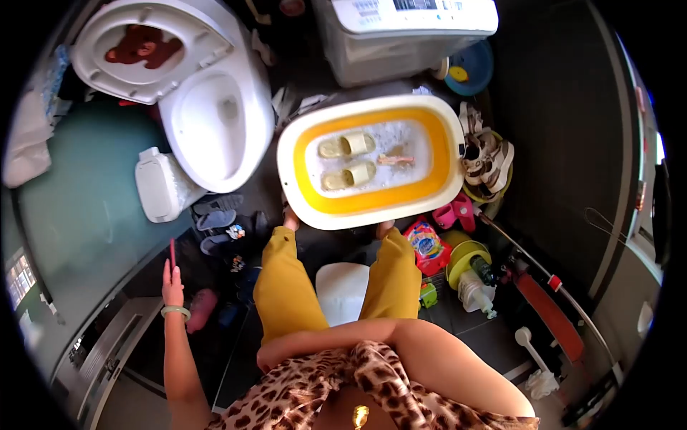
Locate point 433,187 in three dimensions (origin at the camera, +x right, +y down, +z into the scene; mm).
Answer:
(436, -115, 895)

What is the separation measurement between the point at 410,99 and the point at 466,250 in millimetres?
746

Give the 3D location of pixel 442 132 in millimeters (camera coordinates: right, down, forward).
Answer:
(463, -348, 816)

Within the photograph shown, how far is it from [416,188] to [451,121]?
32.5 cm

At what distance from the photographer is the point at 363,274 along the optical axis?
98.8cm

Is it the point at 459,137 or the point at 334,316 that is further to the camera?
the point at 334,316

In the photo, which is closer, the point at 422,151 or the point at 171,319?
the point at 171,319

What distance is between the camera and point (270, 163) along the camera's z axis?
1123mm

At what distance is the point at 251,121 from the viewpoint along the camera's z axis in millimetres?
587

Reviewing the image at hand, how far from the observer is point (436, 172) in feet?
3.026

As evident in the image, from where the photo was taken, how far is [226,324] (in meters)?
1.128

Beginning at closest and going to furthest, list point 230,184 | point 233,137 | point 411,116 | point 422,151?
point 230,184 < point 233,137 < point 411,116 < point 422,151

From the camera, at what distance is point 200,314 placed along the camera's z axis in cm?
111.4

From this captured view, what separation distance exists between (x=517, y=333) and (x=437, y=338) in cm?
76.6

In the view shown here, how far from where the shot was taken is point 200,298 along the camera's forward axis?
1208mm

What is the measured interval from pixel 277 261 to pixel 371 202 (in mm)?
451

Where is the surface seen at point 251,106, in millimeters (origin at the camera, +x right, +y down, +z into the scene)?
(-247, -318, 562)

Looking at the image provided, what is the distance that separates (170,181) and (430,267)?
1.227m

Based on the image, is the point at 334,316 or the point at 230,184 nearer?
the point at 230,184

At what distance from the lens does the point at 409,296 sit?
0.581 meters

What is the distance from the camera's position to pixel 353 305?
104.9 cm

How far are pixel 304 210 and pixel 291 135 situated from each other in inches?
12.12

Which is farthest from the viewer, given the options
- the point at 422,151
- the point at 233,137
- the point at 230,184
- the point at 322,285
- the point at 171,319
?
the point at 322,285
